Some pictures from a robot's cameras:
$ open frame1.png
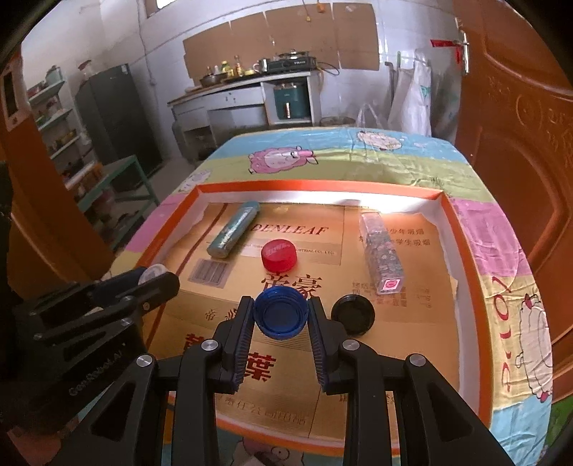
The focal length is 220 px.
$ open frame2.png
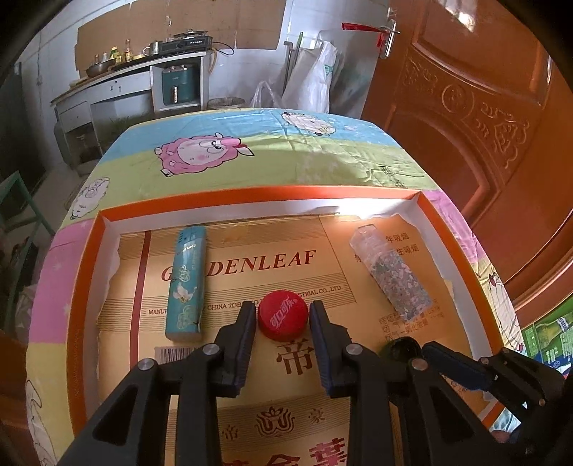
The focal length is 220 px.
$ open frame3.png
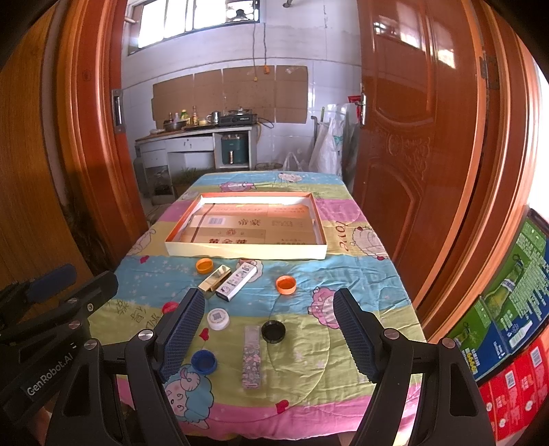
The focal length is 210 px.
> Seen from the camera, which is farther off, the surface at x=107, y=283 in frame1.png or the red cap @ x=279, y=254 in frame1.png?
the red cap @ x=279, y=254 in frame1.png
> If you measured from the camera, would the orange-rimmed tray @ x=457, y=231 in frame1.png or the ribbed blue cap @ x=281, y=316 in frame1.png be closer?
the ribbed blue cap
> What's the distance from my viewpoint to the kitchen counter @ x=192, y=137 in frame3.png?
166.4 cm
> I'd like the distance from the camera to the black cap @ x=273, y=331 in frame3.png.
24.4 cm
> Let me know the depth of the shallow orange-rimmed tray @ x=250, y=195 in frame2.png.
15.8 cm
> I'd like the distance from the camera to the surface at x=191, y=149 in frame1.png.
180.6 cm
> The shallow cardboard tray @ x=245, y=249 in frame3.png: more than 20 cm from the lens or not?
yep
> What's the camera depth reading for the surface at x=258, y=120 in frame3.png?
200.5 cm
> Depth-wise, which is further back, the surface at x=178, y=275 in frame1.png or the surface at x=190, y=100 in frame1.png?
the surface at x=190, y=100 in frame1.png
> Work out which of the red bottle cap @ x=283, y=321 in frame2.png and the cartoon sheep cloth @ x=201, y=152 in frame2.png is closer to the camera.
the red bottle cap
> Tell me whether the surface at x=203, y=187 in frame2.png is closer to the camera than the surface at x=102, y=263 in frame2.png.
nope
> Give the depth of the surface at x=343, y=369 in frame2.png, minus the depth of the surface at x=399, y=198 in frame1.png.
-13.7 cm
